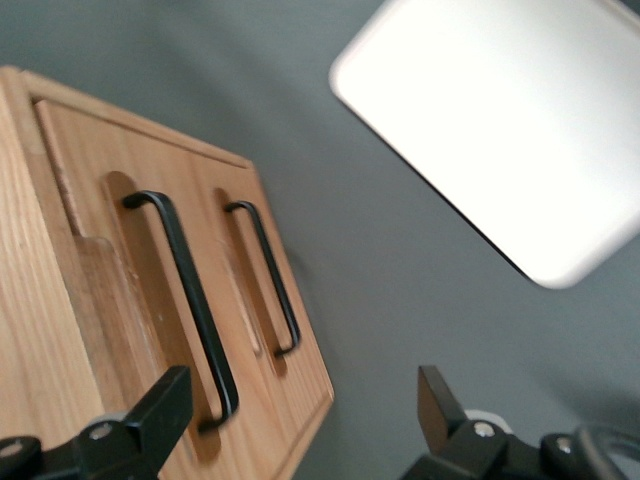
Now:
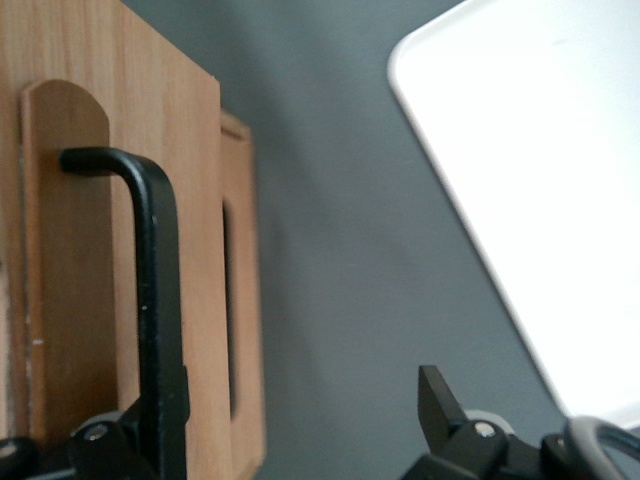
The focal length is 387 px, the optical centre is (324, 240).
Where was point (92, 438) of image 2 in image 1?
on the gripper
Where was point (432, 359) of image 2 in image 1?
[432, 278]
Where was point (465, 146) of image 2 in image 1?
[403, 120]
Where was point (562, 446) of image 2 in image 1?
on the gripper
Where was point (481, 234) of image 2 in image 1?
[435, 176]
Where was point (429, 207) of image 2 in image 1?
[393, 170]
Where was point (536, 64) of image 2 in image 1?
[431, 49]
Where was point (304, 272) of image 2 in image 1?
[321, 247]
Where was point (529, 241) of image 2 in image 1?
[469, 170]
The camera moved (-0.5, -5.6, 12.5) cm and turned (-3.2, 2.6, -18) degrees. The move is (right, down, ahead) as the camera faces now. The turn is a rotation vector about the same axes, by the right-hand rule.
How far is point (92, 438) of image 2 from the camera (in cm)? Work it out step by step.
Same point in image 1: it moves with the camera, so can't triangulate
Depth by eye ~ 9.5 cm
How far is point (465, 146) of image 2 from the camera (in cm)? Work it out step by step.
Same point in image 1: (403, 120)
Lens distortion: small
Without the rotation = (403, 120) rotated by (3.2, -2.6, 18) degrees = (423, 126)
Disparity in x = 423 - 465 = -42 px
Pixels from centre = 423 - 324 = 99 px
Depth = (focal length * move right - pixels from centre * move ahead) / disparity = (387 * (-0.5) - 99 * 12.5) / (-42) = (-193.5 - 1237.5) / (-42) = -1431 / (-42) = 34.1 cm
